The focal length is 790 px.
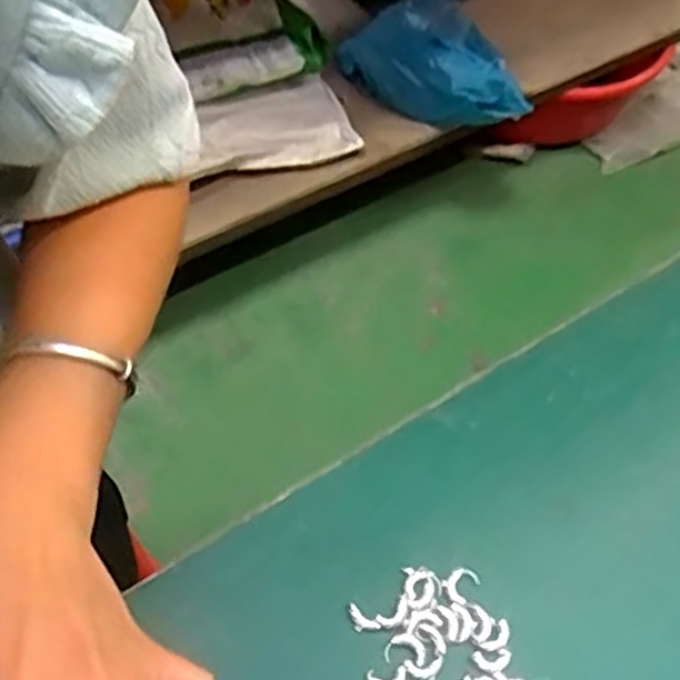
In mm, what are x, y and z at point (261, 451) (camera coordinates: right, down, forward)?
(-116, 165, 1139)

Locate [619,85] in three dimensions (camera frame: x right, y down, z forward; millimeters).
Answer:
(443, -402, 1354)

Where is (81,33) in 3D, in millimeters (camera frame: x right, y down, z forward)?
(-77, -90, 237)

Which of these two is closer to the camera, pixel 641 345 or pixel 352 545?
pixel 352 545

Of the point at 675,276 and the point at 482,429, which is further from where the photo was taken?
the point at 675,276

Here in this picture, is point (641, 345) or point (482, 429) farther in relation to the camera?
point (641, 345)

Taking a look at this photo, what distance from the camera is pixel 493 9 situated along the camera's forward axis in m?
1.477

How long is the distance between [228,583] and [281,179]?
35.37 inches

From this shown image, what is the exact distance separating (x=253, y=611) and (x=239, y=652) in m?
0.016

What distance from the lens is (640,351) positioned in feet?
1.231

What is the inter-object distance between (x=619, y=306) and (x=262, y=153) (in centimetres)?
81.1

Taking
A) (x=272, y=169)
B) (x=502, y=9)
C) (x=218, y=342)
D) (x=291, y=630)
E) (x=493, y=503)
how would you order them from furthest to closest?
(x=502, y=9), (x=218, y=342), (x=272, y=169), (x=493, y=503), (x=291, y=630)

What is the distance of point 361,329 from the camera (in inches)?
49.64

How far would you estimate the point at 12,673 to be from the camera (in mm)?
203

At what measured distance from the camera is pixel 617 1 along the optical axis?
4.869 ft

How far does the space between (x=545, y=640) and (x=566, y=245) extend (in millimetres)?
1241

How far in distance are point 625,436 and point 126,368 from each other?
0.214 m

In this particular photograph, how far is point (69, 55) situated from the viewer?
0.783 feet

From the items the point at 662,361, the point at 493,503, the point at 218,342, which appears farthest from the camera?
the point at 218,342

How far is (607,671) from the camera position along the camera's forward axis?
0.940 ft

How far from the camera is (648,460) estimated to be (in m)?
0.341

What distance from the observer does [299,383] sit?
3.920 ft

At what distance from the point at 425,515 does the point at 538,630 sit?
6.0cm
